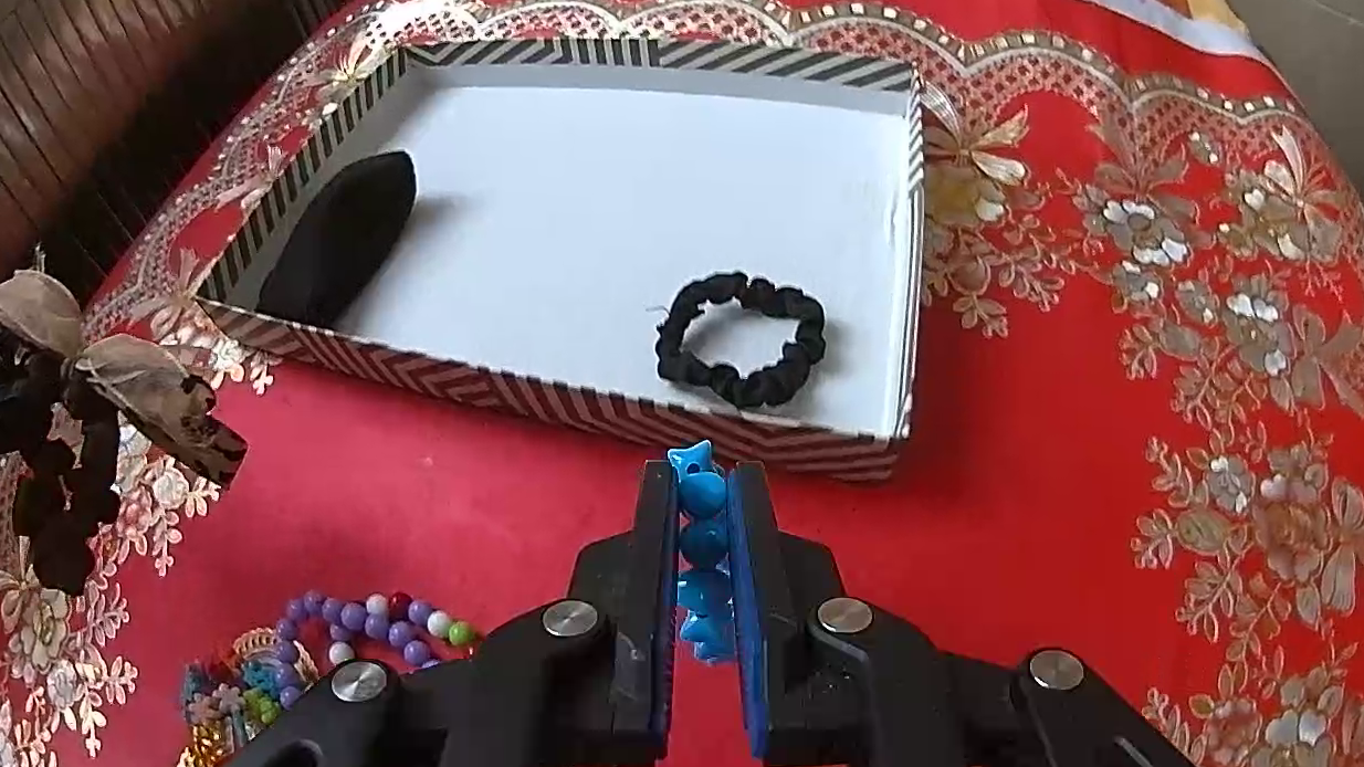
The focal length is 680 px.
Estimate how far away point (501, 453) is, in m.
0.252
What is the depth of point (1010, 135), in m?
0.343
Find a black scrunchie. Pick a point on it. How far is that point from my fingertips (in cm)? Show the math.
Where the fingertips would meet: pixel (691, 499), depth: about 12.9 cm
Black scrunchie: pixel (776, 382), depth: about 24.3 cm
Forward = object depth - fingertip depth = 24.3 - 12.9 = 11.4 cm
Right of the fingertips: about 3.1 cm
Down from the fingertips: about -1.1 cm
Distance = sqrt(forward^2 + right^2 + down^2) = sqrt(11.4^2 + 3.1^2 + (-1.1)^2) = 11.9 cm
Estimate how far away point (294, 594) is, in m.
0.219
